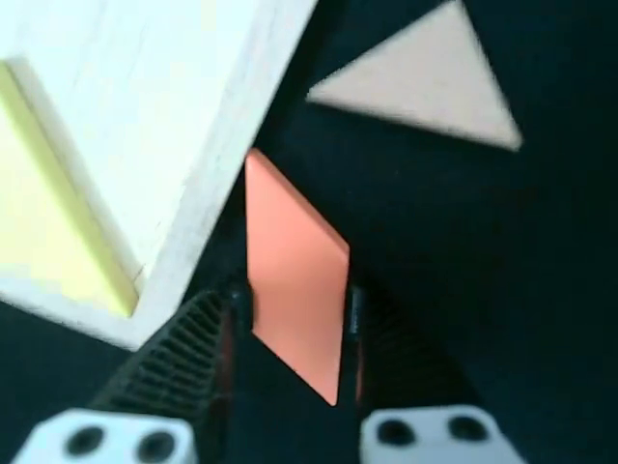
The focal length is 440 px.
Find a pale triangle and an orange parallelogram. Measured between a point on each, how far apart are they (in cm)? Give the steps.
Pale triangle: pixel (425, 83), depth ≈ 10.0 cm
Orange parallelogram: pixel (294, 279), depth ≈ 11.3 cm
Difference across the image ≈ 5.5 cm
Depth difference = 11.3 − 10.0 = 1.3 cm
Distance = √(difference across the image² + depth difference²) = √(5.5² + 1.3²) = 5.7 cm
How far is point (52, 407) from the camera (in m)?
0.142
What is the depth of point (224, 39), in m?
0.096
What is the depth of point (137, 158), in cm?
10.6
